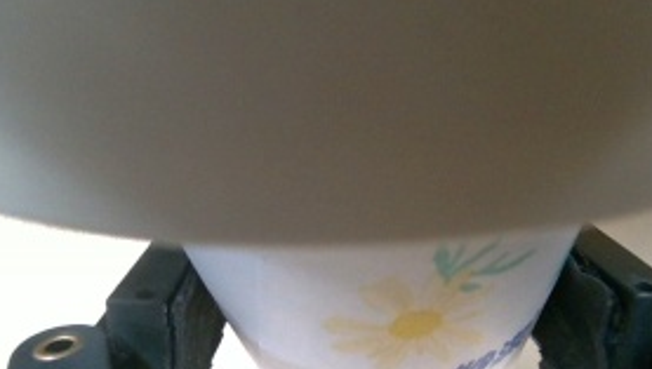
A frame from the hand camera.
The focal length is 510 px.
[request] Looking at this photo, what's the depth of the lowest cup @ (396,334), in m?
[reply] 0.063 meters or so.
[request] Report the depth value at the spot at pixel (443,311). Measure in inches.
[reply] Somewhere near 2.4 inches.
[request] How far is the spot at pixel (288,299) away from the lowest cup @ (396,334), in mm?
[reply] 14 millimeters or so.
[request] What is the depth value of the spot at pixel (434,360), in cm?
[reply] I'd estimate 6.7 centimeters.
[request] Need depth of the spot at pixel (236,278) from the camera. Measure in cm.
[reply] 6.3 centimeters from the camera.
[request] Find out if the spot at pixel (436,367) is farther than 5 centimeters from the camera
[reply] yes
